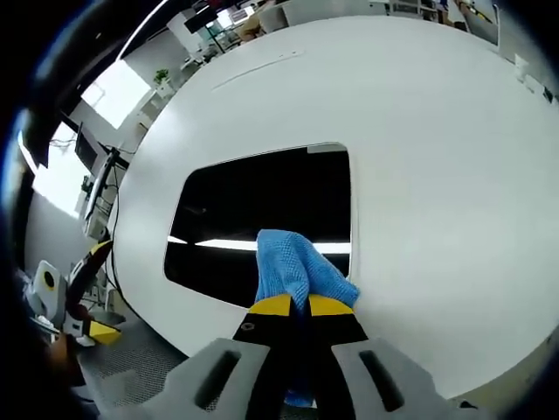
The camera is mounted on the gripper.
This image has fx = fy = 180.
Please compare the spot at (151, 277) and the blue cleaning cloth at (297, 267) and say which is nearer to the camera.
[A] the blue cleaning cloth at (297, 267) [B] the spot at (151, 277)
[A]
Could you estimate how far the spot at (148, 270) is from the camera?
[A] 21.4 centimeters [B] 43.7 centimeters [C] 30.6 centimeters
[A]
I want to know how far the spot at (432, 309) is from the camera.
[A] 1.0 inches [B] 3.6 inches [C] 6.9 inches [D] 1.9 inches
[B]
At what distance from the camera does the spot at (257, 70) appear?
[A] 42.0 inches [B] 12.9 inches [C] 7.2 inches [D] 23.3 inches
[B]
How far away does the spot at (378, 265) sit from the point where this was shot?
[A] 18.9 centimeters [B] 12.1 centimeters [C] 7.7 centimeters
[B]
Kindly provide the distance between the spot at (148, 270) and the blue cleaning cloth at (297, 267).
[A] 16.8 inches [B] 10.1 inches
[B]
